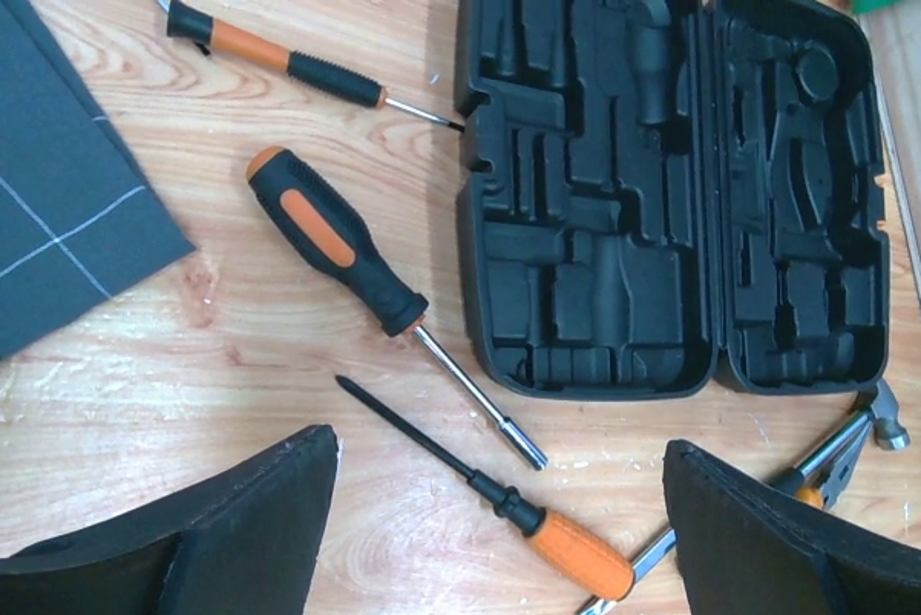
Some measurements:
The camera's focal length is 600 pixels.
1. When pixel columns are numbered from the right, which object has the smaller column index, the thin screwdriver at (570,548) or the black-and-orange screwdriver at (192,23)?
the thin screwdriver
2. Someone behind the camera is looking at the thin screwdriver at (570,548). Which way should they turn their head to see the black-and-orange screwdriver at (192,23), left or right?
left
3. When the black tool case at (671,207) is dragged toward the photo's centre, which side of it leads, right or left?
left
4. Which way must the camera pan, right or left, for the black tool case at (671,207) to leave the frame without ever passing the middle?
left
